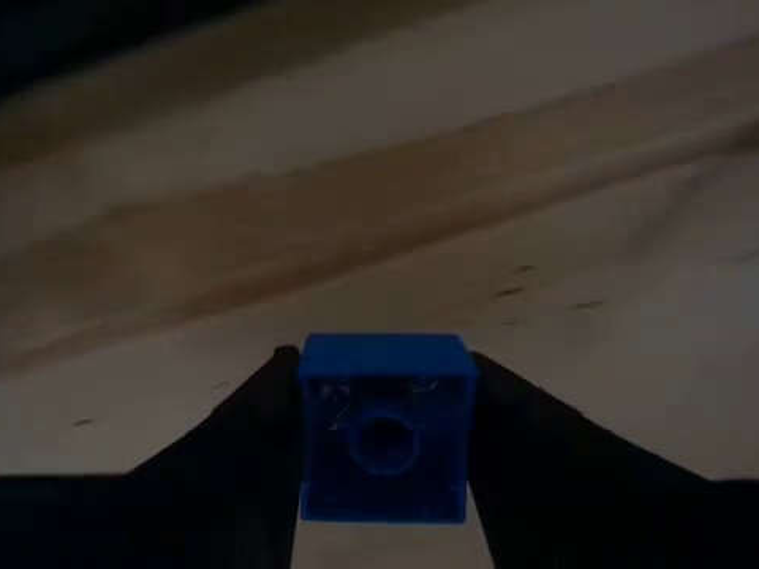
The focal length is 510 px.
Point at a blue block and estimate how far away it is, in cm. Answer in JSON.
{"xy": [388, 381], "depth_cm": 8.6}
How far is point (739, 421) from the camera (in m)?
0.132
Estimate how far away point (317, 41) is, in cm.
11.8
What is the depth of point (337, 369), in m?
0.087
